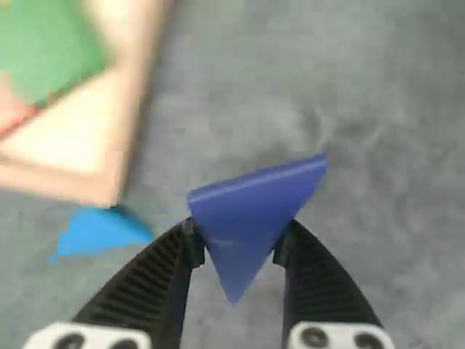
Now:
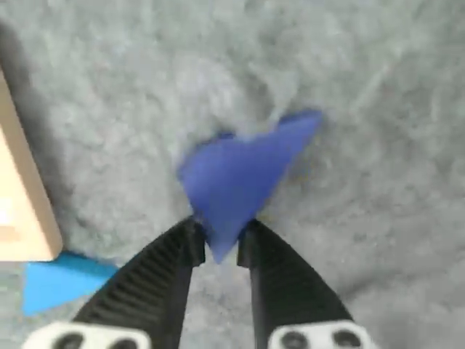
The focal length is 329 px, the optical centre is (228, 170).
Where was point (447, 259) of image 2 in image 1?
[381, 272]
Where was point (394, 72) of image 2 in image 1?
[377, 136]
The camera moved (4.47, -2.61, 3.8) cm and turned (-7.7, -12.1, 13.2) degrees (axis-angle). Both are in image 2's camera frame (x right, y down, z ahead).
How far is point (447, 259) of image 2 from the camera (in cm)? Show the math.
In image 1: (381, 272)
Lens distortion: small
Without the rotation = (381, 272) rotated by (7.7, 12.1, -13.2) degrees = (487, 186)
Shift in y = 186 − 259 = -73 px
Pixels from centre = 186 − 170 = 16 px
Depth = (focal length × move down − pixels from centre × move ahead) / shift = (329 × (-2.61) − 16 × 3.8) / (-73) = (-858.69 − 60.8) / (-73) = -919.49 / (-73) = 12.6 cm
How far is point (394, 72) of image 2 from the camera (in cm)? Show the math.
In image 1: (377, 136)
Lens distortion: small
Without the rotation = (377, 136) rotated by (7.7, 12.1, -13.2) degrees = (458, 35)
Shift in x = 458 − 394 = 64 px
Pixels from centre = 458 − 228 = 230 px
Depth = (focal length × move right − pixels from centre × move ahead) / shift = (329 × 4.47 − 230 × 3.8) / 64 = (1470.63 − 874) / 64 = 596.63 / 64 = 9.3 cm
